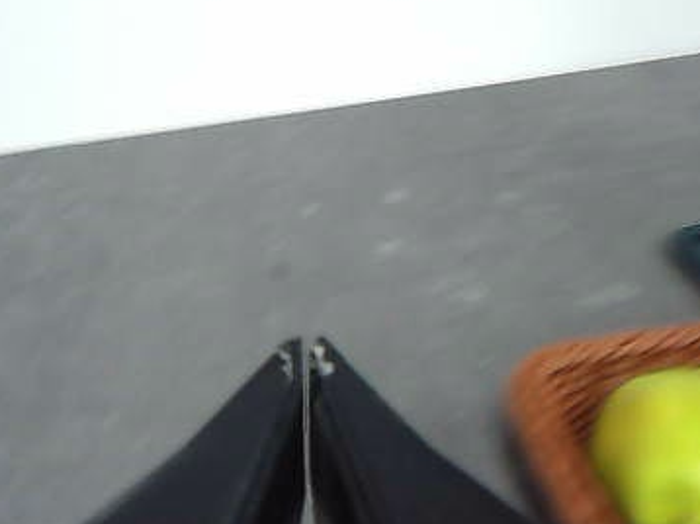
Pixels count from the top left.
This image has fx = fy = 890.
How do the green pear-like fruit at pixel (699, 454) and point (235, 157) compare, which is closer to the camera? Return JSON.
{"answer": "green pear-like fruit at pixel (699, 454)"}
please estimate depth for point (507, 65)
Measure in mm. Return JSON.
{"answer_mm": 814}
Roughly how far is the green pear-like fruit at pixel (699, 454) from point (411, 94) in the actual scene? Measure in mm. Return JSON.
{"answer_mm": 551}
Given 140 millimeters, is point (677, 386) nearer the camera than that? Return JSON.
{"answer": false}
